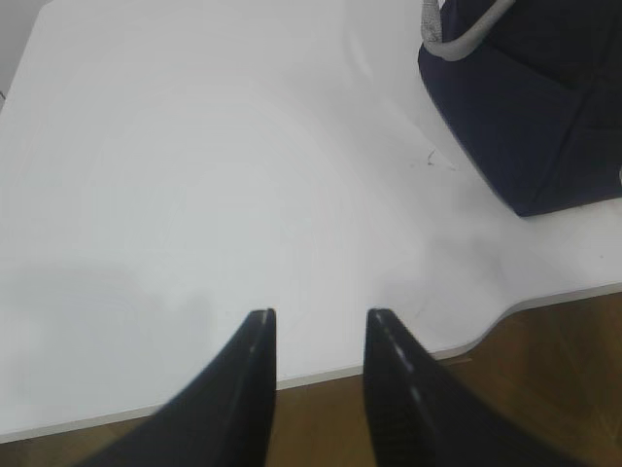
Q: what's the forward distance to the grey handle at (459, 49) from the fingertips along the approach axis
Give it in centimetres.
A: 27.2 centimetres
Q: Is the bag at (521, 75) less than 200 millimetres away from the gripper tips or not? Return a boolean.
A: False
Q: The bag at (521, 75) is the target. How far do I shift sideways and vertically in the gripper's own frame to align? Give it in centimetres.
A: Right 13.8 centimetres / up 4.8 centimetres
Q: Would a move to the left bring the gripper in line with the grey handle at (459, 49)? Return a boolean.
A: False
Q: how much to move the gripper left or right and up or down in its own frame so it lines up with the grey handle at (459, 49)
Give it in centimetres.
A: Right 10.3 centimetres / up 6.4 centimetres
